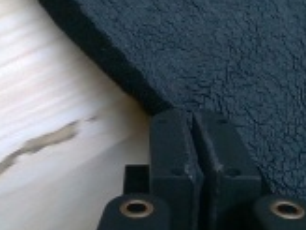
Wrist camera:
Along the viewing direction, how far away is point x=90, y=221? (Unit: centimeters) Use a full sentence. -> Point x=90, y=221 lies at roughly 11.5 cm from the camera.
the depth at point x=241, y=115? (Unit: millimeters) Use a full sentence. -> Along the camera's viewing axis, point x=241, y=115 is 113 mm out.
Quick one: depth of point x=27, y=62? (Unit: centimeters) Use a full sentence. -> The camera is separated from point x=27, y=62 by 13.7 cm.
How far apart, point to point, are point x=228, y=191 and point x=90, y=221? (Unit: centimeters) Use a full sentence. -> In the real scene, point x=228, y=191 and point x=90, y=221 are separated by 5.2 cm, point to point.
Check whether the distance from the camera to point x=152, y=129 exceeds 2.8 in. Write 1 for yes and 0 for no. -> 1
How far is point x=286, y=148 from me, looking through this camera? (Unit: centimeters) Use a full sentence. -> The camera sees point x=286, y=148 at a depth of 10.8 cm.
